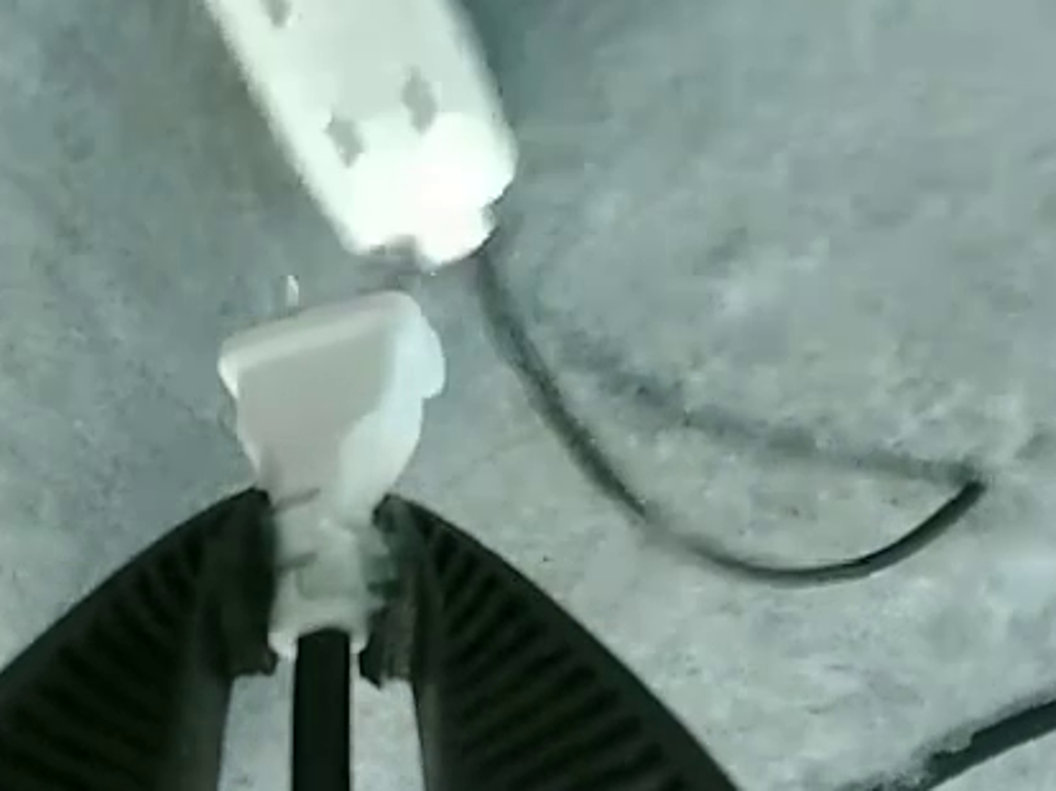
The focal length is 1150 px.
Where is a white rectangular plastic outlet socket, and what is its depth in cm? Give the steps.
Position in the image: (337, 11)
Edges: (276, 131), (472, 33)
Apparent size = sqrt((472 - 276)^2 + (131 - 33)^2) = 219 px
True size ≈ 3.2 cm
Distance = focal length * true size / apparent size = 1150 * 3.2 / 219 = 16.8 cm
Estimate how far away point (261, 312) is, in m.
0.191
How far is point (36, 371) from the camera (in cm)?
19.1
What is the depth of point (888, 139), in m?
0.190
